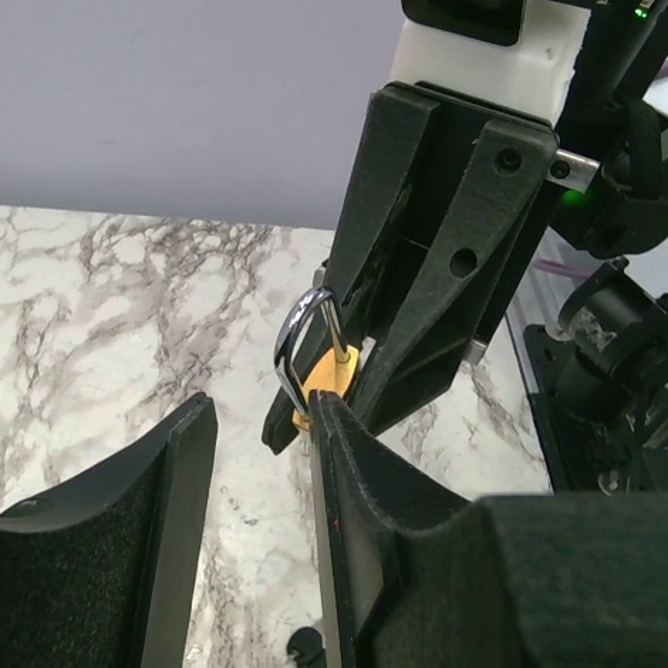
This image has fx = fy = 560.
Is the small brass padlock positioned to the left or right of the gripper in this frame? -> right
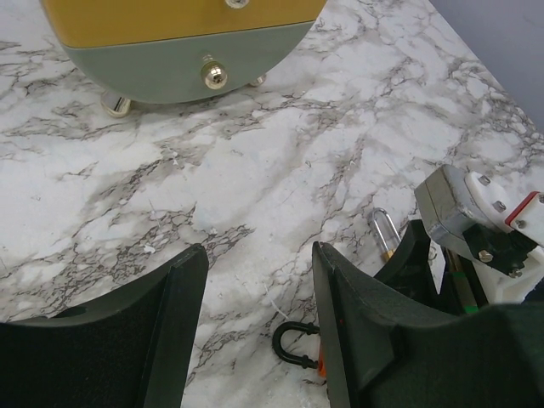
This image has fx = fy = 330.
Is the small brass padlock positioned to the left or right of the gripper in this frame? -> right
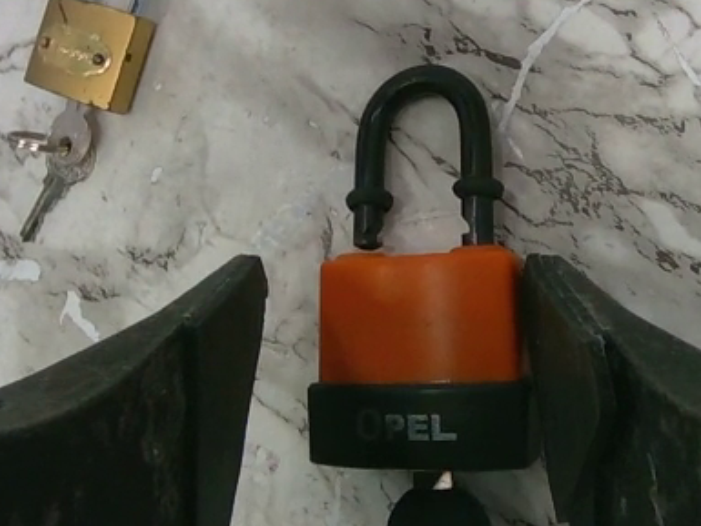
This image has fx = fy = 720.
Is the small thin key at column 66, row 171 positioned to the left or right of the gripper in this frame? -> left
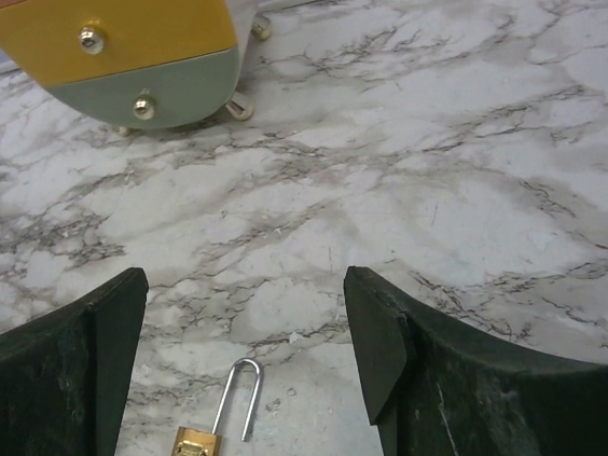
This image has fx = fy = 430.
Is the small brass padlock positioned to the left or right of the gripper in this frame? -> left
